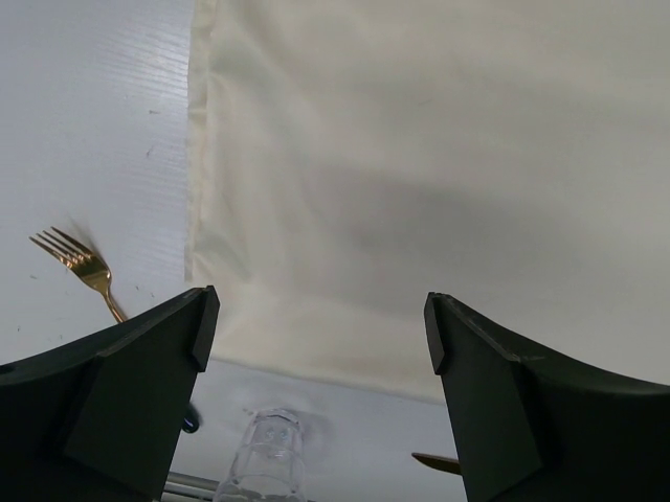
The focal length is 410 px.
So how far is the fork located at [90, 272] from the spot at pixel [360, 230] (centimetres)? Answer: 19.7
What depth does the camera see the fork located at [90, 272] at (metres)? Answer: 0.294
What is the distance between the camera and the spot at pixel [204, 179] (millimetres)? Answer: 268
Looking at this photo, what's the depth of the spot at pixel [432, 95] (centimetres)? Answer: 24.6
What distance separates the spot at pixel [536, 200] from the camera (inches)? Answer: 10.5
